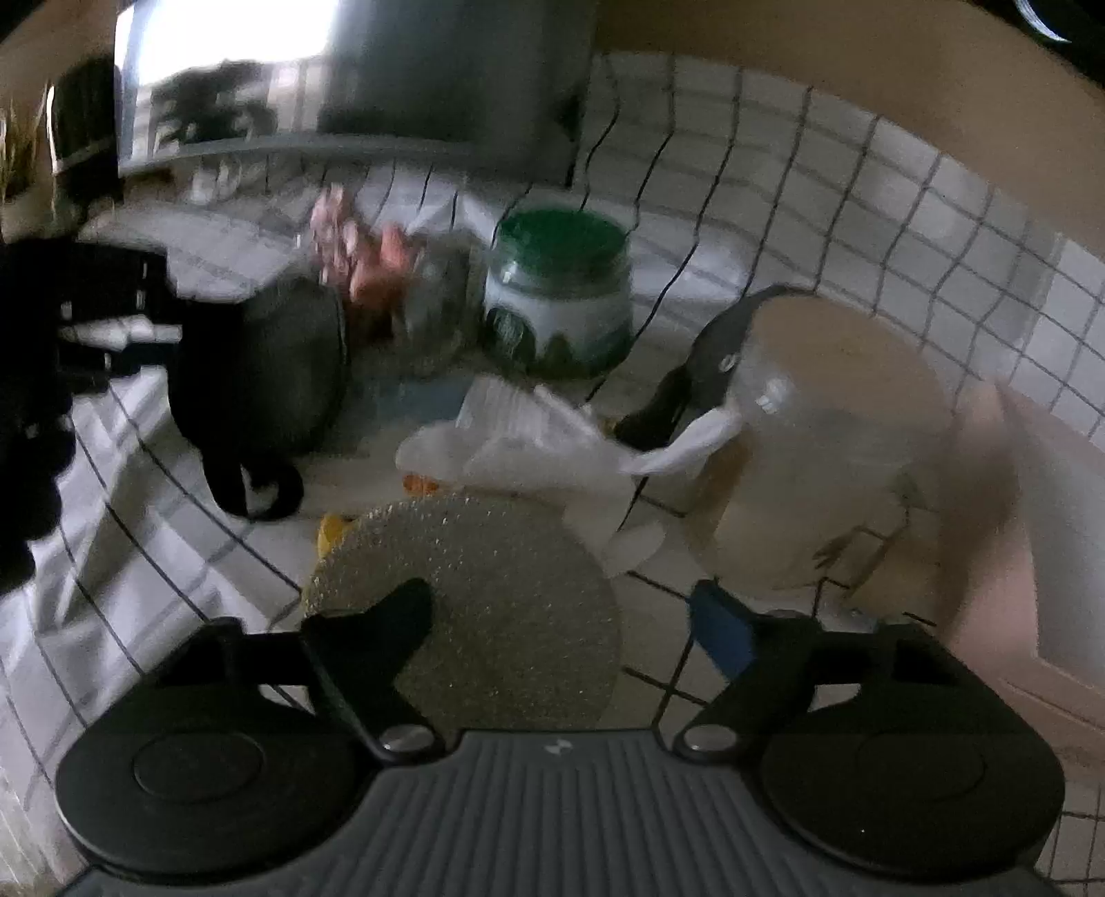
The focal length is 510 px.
green-lidded jar pixel: 559,297
the crumpled white cloth at 545,448 distance from lens: 189 mm
